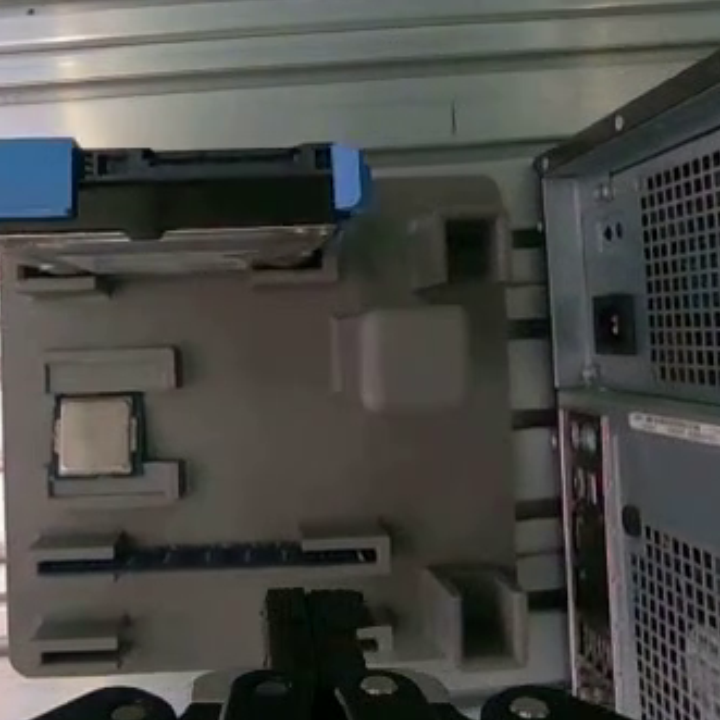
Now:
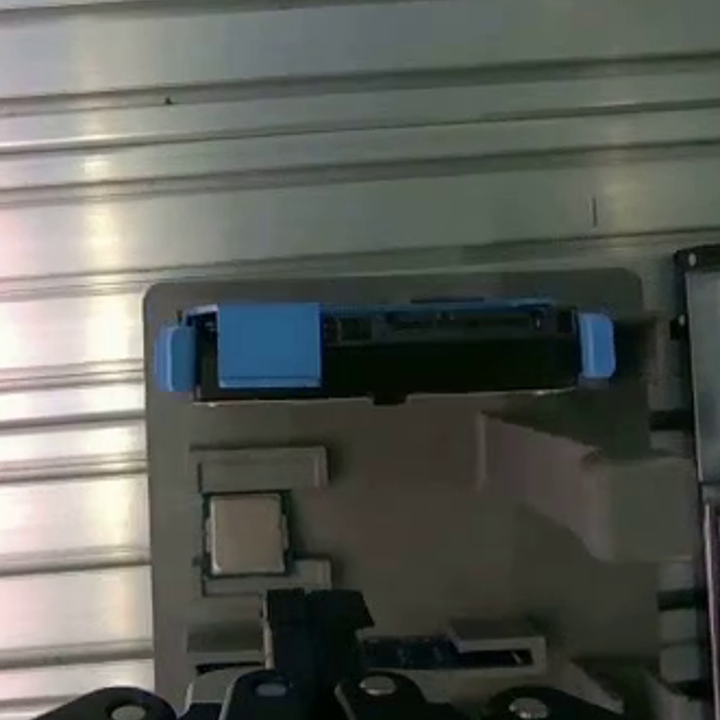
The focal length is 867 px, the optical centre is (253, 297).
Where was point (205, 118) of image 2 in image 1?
[65, 27]
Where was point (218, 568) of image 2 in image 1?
[65, 469]
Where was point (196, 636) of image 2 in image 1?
[46, 538]
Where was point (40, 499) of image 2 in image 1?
out of view
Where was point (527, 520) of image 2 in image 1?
[382, 427]
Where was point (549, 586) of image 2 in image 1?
[404, 492]
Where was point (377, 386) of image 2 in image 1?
[135, 224]
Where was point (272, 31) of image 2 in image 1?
out of view
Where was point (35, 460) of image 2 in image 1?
out of view
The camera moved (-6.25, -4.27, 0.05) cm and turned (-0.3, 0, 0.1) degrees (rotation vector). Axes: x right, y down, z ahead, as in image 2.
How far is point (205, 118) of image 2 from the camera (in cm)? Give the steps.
Same point in image 1: (65, 27)
Lens distortion: small
With the camera's turn undone = (65, 27) rotated by (0.3, 0, -0.1) degrees = (64, 22)
Shift in x = 64 − 205 = -141 px
Pixels from centre = 64 − 253 = -189 px
Depth = (focal length × move right − pixels from centre × move ahead) / shift = (867 × (-6.25) − (-189) × 0.05) / (-141) = (-5418.75 − (-9.45)) / (-141) = -5409.3 / (-141) = 38.4 cm
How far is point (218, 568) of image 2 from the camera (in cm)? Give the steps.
Same point in image 1: (65, 469)
Lens distortion: small
With the camera's turn undone = (65, 469) rotated by (0.3, 0, -0.1) degrees = (65, 465)
Shift in x = 65 − 218 = -153 px
Pixels from centre = 65 − 253 = -188 px
Depth = (focal length × move right − pixels from centre × move ahead) / shift = (867 × (-6.25) − (-188) × 0.05) / (-153) = (-5418.75 − (-9.4)) / (-153) = -5409.35 / (-153) = 35.4 cm
